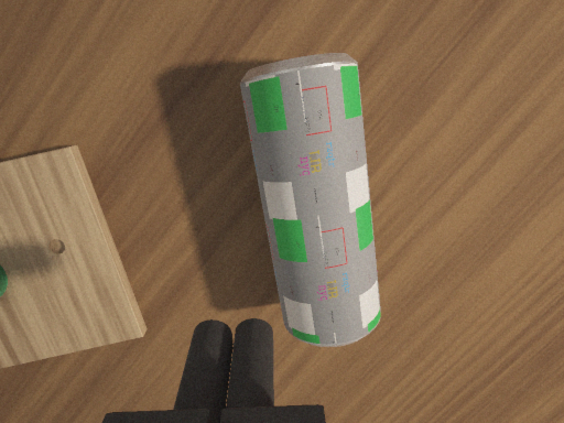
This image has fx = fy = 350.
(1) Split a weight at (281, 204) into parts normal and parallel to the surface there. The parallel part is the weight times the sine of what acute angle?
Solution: 41°
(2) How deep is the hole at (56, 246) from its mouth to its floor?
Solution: 0.004 meters
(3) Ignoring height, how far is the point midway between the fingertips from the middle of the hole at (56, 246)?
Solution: 0.104 meters
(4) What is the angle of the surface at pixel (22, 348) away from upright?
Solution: 90°
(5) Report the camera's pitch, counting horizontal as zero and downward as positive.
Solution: 74°
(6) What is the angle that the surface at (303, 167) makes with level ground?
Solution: 13°
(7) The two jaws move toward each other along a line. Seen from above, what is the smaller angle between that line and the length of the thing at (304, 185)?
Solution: 82°
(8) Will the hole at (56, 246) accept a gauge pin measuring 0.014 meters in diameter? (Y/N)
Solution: N
